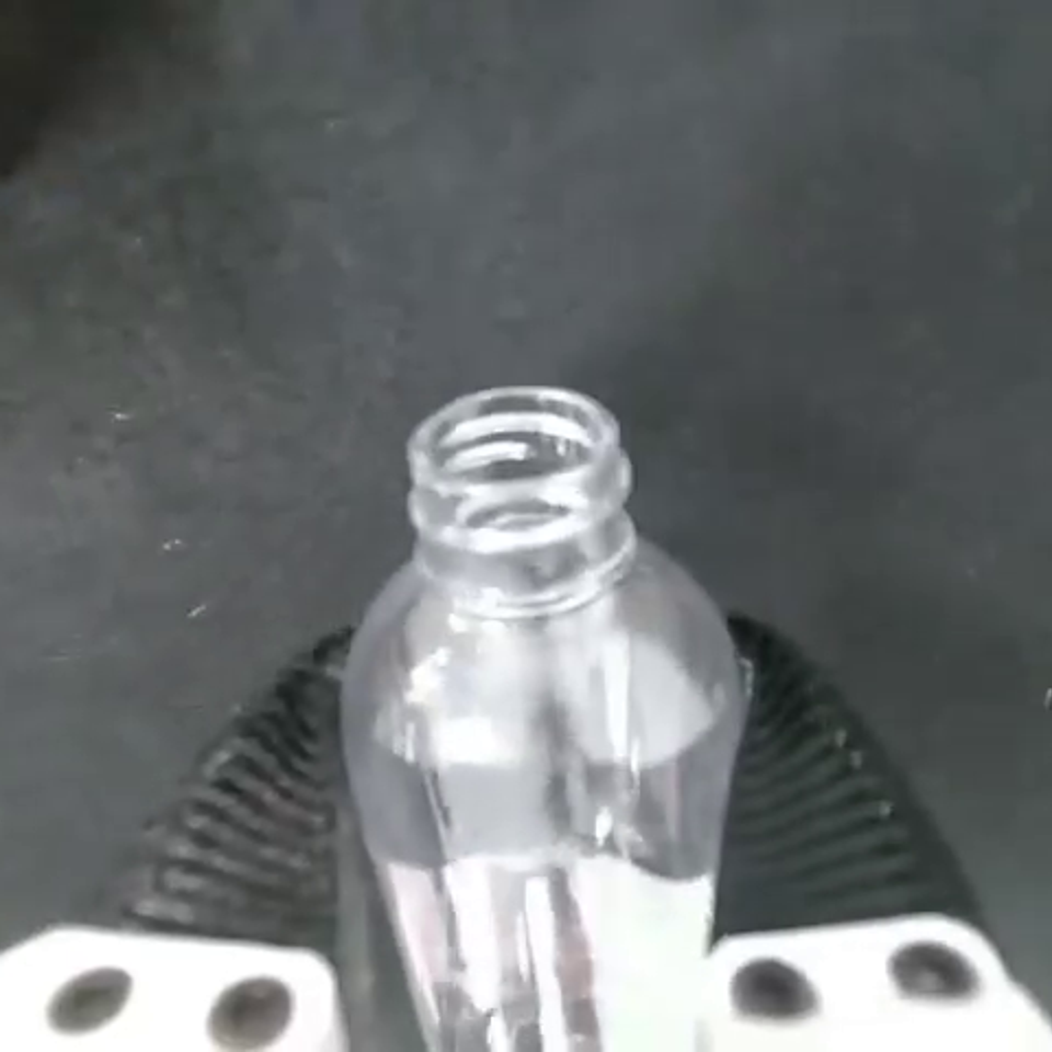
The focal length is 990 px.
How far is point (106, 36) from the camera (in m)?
0.120
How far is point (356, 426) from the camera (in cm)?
14.2
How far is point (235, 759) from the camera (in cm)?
10.3
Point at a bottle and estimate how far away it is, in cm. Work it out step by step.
Position in the image: (544, 700)
Opposite edges: (345, 719), (741, 719)
Size in pixels = 741 - 345 = 396 px
True size ≈ 4.5 cm
Depth = focal length × true size / size in pixels = 990 × 4.5 / 396 = 11.2 cm
